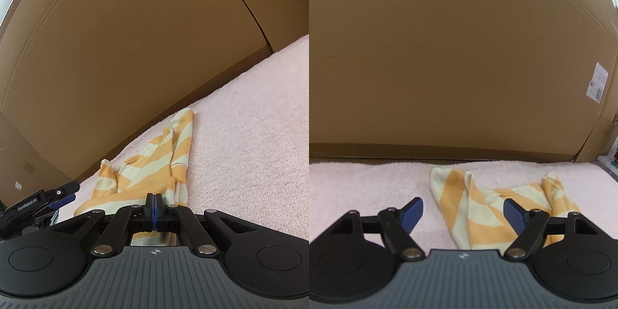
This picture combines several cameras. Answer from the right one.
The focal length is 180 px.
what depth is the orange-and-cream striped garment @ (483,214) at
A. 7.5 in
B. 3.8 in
A. 7.5 in
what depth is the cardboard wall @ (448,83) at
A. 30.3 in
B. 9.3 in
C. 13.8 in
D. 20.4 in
B. 9.3 in
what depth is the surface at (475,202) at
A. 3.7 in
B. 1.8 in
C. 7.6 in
C. 7.6 in
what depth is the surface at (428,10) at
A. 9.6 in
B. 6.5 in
B. 6.5 in
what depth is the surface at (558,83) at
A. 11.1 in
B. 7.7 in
A. 11.1 in
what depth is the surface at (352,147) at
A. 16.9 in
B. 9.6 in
B. 9.6 in
